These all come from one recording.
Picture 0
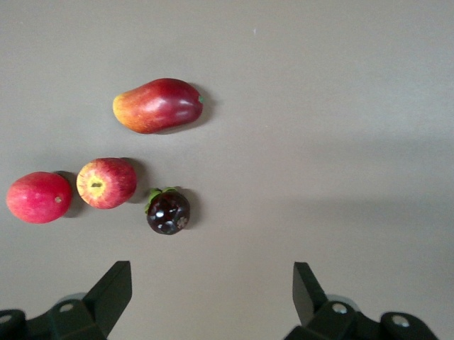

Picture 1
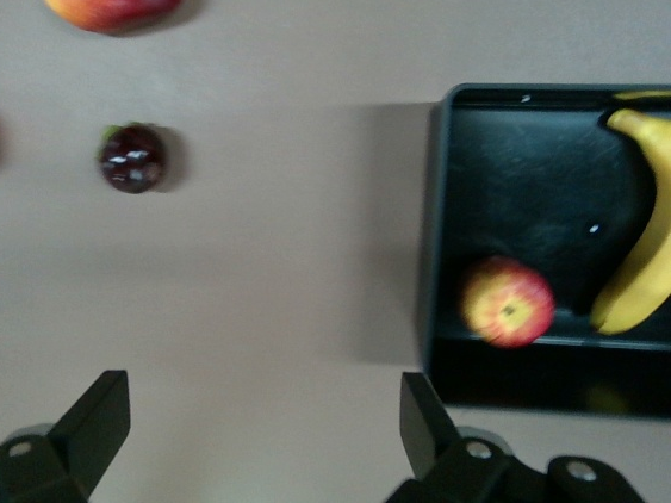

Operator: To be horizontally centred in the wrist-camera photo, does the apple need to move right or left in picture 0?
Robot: right
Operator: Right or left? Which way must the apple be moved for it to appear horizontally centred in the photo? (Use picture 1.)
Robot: left
